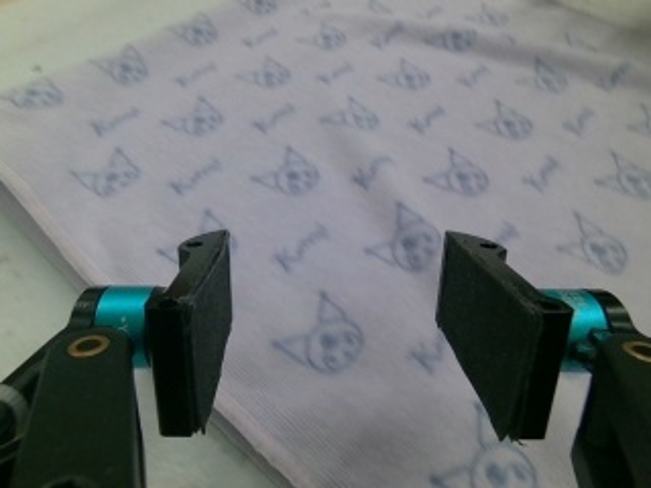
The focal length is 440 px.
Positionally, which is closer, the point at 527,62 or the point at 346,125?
the point at 346,125

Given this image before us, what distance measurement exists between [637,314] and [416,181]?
10.2 centimetres

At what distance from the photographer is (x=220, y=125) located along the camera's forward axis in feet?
0.75

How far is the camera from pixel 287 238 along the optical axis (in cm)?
18.5

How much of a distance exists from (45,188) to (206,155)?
74 millimetres

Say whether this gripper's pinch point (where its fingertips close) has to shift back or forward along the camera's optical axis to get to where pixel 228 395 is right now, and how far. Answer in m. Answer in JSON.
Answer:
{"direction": "forward", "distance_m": 0.030}

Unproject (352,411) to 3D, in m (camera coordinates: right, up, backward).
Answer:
(0.009, -0.055, -0.144)

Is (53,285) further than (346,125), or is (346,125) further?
(346,125)

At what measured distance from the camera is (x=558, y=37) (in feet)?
1.03

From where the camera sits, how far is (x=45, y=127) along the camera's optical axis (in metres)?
0.21

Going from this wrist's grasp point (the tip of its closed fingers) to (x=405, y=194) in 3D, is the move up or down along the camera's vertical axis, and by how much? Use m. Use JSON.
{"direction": "up", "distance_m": 0.031}

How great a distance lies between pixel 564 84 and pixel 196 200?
23.3 cm

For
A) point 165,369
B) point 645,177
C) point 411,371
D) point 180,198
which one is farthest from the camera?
point 645,177

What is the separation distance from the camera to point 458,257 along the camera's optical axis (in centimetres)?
9.8

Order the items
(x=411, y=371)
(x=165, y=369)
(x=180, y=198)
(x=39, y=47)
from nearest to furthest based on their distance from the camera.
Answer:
(x=165, y=369) < (x=411, y=371) < (x=180, y=198) < (x=39, y=47)

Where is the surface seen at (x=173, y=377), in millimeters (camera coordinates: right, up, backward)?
(-25, -22, -71)

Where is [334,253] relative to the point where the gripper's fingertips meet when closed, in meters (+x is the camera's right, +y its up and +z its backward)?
(0.002, 0.004, -0.069)

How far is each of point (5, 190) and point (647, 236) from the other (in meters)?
0.28

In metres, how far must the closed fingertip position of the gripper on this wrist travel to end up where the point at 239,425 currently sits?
0.06

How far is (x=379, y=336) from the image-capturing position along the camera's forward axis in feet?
0.53

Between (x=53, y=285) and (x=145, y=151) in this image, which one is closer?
(x=53, y=285)

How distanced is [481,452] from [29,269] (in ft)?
0.57

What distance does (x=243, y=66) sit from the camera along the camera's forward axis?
0.26 meters

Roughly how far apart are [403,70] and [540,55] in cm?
9.6

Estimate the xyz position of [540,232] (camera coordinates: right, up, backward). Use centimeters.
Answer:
(9.4, 0.5, -20.0)

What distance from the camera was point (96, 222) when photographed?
0.597 feet

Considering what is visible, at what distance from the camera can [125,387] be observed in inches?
2.25
